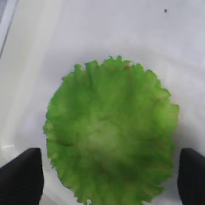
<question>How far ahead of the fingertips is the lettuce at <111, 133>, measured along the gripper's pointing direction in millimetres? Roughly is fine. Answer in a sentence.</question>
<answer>The lettuce at <111, 133> lies ahead of the gripper tips, along the gripper axis, by 56mm.</answer>
